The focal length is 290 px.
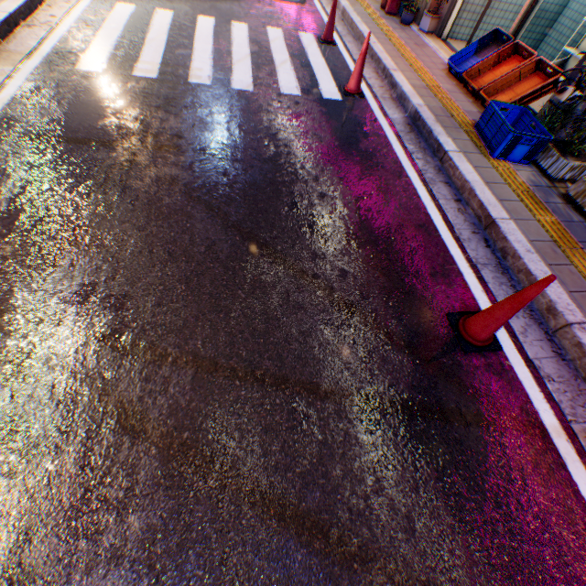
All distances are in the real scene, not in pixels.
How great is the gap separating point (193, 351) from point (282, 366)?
681 mm

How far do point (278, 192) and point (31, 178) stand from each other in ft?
8.17

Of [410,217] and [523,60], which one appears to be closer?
[410,217]

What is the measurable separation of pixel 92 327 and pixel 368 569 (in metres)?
2.39

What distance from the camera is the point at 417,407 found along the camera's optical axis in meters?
2.24

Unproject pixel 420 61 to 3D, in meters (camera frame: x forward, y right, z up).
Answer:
(6.22, 2.71, 4.91)

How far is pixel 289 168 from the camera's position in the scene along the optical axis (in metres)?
3.70

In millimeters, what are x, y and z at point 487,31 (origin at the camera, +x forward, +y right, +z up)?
(7547, 5012, 6733)

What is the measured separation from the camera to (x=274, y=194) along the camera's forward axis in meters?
3.37

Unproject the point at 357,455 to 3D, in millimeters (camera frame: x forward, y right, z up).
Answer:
(1987, 438, -1102)

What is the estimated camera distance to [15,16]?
14.8 feet

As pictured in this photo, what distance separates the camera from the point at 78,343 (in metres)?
2.11

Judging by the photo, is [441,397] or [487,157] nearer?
[441,397]

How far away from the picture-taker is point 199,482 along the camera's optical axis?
1.77 metres

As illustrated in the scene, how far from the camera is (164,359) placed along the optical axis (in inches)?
84.3

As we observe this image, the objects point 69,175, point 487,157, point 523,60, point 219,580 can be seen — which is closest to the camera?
point 219,580

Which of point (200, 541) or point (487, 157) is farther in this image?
point (487, 157)

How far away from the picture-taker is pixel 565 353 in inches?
107

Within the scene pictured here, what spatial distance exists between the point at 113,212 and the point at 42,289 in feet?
3.13

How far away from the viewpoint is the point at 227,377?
2.14 meters

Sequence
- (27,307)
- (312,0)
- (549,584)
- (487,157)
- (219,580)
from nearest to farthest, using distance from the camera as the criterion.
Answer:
(219,580)
(549,584)
(27,307)
(487,157)
(312,0)

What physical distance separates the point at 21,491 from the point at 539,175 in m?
6.31

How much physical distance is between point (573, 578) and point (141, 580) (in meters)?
2.53
